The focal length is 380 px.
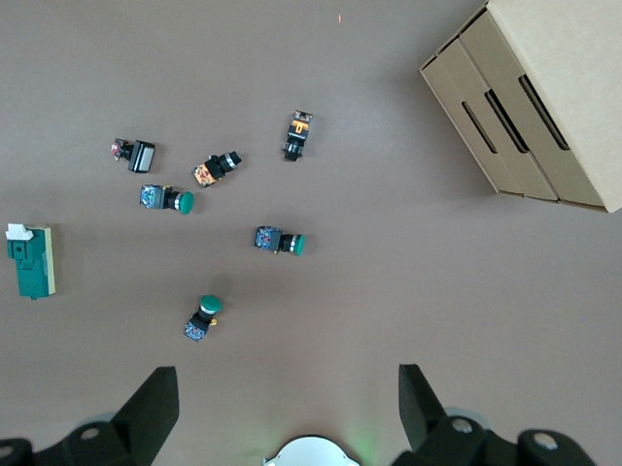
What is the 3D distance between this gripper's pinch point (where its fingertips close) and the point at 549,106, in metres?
0.36

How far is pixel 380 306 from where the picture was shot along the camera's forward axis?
66.8cm

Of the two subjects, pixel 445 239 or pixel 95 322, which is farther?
pixel 95 322

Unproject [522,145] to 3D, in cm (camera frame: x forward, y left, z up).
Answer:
(46.2, -25.9, 11.1)

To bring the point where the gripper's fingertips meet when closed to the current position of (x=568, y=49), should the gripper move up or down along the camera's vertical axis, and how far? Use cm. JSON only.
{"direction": "up", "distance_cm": 23.5}

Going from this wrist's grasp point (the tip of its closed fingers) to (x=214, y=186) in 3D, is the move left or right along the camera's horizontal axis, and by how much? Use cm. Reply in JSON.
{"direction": "left", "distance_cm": 15.6}

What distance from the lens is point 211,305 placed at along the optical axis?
64.7 centimetres

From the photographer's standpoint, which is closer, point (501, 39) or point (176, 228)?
point (501, 39)

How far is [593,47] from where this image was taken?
35.3cm

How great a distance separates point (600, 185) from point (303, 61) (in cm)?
43.6

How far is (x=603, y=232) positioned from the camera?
2.078 ft

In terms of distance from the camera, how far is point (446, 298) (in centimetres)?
66.2

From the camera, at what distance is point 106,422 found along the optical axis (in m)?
0.11

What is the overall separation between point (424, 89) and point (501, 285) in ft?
1.19

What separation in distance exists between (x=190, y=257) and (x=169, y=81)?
0.965ft

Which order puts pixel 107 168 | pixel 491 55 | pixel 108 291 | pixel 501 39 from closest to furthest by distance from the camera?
pixel 501 39, pixel 491 55, pixel 107 168, pixel 108 291

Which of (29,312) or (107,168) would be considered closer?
(107,168)

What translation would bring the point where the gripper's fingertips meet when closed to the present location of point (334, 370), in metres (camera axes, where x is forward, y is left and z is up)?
(0.530, -0.050, -0.191)

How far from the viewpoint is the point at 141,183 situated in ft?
2.08

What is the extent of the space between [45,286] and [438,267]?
685 mm

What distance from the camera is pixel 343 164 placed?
2.042ft

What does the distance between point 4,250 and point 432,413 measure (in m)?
0.80

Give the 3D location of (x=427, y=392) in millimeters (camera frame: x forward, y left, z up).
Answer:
(124, -38, -52)

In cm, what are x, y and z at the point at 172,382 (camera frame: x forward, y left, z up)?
(14.5, 5.5, -5.7)

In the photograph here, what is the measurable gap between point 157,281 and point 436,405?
24.99 inches

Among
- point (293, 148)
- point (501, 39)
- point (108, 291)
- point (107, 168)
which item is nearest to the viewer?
point (501, 39)

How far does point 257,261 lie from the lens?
657 mm
